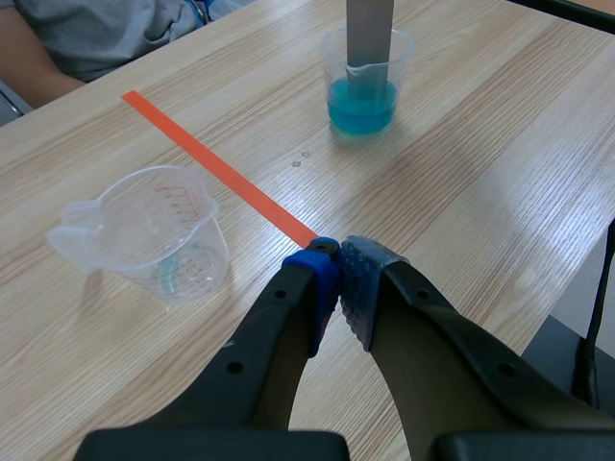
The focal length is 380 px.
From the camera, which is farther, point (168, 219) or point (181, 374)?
point (168, 219)

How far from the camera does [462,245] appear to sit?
1.133 ft

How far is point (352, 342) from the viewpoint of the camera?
300mm

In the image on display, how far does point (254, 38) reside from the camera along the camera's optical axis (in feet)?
1.834

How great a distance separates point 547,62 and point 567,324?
1.262ft

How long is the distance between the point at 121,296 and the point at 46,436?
0.114 metres

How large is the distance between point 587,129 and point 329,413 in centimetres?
41.8

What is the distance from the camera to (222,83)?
50.1 centimetres

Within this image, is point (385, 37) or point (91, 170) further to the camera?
point (91, 170)

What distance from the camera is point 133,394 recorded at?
0.286 metres

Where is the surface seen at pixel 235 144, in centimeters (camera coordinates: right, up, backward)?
(-8.5, 10.8, -43.3)

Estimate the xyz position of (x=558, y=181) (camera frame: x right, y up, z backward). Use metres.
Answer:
(0.254, 0.059, -0.382)

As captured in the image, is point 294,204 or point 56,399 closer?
point 56,399

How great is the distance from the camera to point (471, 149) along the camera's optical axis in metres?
0.412

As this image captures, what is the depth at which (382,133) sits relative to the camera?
1.416ft

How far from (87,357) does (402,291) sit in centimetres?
31.3

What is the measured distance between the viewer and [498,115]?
0.440 m

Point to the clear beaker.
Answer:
[155, 234]
